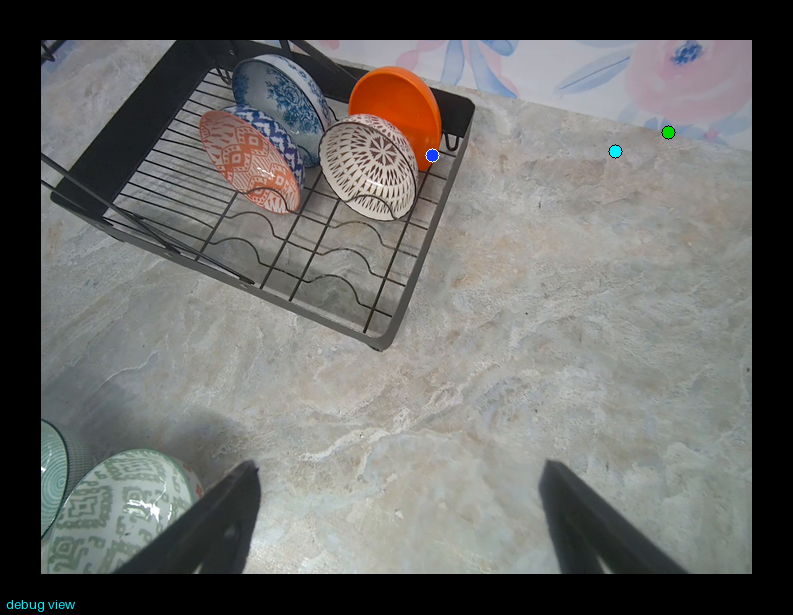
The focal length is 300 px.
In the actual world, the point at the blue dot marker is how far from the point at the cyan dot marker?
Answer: 25.6 cm
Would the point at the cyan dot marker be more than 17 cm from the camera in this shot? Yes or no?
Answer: yes
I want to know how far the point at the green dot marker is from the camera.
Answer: 39.8 cm
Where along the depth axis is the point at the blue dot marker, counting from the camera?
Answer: 34.9 cm
